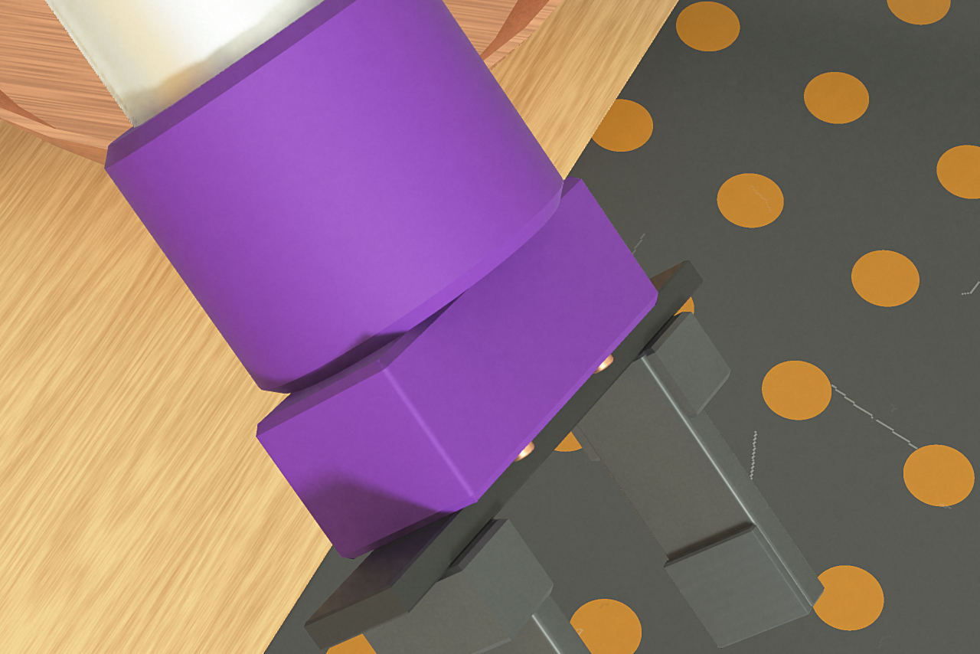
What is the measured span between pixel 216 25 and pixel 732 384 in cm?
31.7

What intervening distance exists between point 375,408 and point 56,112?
36.3 cm

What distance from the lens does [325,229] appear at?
483mm

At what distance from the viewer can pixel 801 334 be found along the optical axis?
78.2cm

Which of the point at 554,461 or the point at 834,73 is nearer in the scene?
the point at 554,461

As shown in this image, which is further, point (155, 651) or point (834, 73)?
point (834, 73)

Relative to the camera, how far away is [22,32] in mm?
837

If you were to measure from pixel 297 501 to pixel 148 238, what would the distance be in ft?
0.322

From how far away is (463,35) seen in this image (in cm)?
50.7

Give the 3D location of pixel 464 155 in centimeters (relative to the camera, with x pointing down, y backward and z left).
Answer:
(-3.0, -49.0, 0.5)

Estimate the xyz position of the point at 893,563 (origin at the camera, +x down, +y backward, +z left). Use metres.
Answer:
(0.063, -0.743, -0.107)

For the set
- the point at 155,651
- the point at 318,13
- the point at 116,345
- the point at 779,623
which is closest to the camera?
the point at 318,13

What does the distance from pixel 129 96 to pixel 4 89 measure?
338mm

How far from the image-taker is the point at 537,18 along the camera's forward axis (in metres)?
0.785

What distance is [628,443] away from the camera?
0.553m

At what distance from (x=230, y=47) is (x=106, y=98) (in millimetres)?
345

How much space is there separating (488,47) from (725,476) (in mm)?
307

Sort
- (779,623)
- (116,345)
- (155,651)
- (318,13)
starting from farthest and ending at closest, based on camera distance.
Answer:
1. (116,345)
2. (155,651)
3. (779,623)
4. (318,13)

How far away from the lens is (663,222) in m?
0.803

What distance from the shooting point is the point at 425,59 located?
49.1 centimetres

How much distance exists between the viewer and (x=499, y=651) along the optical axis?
1.636 feet

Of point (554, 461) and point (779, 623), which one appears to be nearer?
point (779, 623)

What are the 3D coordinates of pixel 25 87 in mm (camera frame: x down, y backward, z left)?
(-71, -826, 138)
